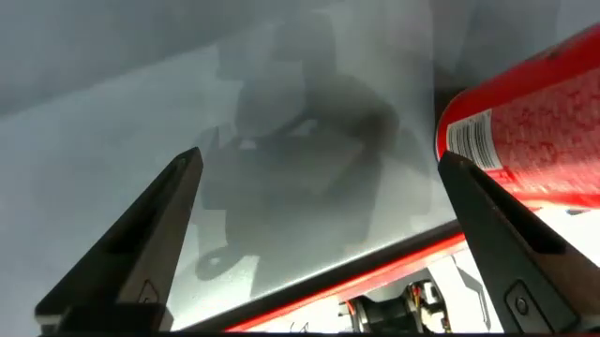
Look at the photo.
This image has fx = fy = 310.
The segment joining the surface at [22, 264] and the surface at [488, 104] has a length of 226 mm.
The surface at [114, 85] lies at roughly 156 mm from the camera.
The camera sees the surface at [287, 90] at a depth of 157 mm.
